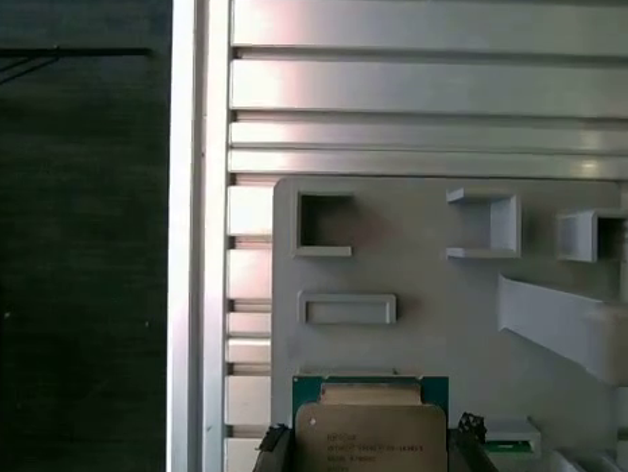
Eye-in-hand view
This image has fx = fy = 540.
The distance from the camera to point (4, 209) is one hundred twenty centimetres.
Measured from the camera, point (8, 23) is one hundred twenty-one centimetres away.
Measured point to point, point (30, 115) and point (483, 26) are one hundred fourteen centimetres apart.
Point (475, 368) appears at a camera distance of thirty-three centimetres.
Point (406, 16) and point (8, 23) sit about one hundred nineteen centimetres from each other.
